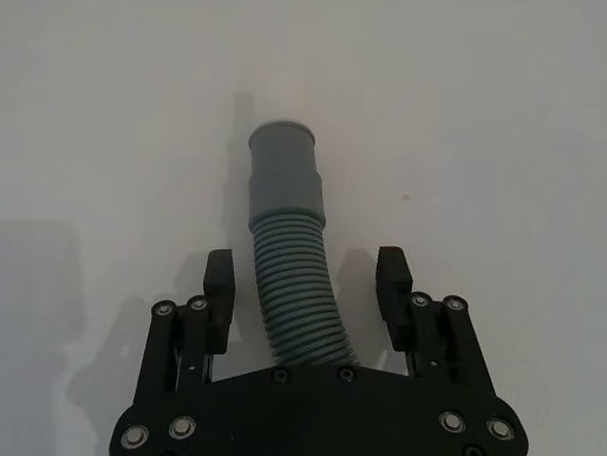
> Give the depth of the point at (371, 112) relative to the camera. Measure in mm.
223mm
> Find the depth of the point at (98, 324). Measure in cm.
19.1cm
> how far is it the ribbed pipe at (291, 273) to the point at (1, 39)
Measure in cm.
22.5cm
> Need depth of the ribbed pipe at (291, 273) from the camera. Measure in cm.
16.0cm
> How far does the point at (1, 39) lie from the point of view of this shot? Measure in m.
0.251m
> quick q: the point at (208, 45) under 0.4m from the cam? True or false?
true
